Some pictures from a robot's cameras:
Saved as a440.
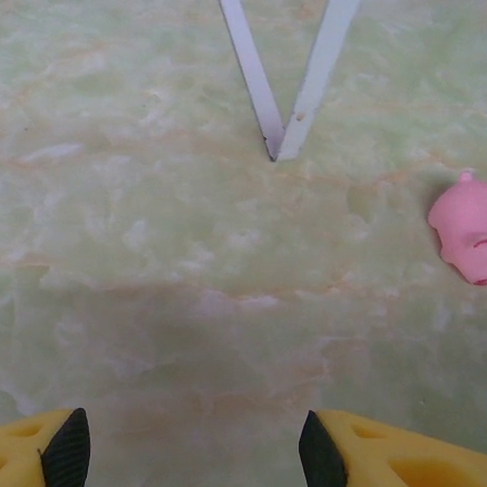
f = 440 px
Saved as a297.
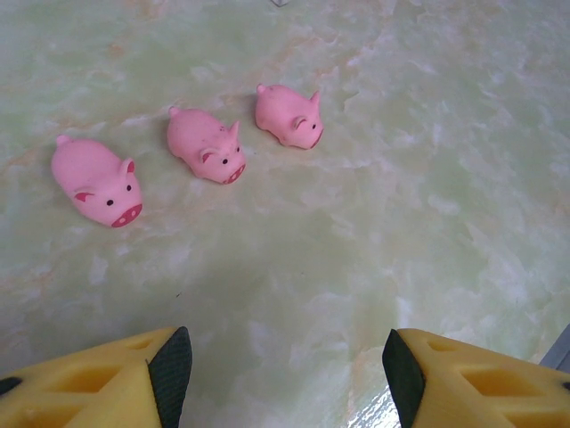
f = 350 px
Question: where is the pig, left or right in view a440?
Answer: Right

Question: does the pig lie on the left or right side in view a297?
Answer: Left

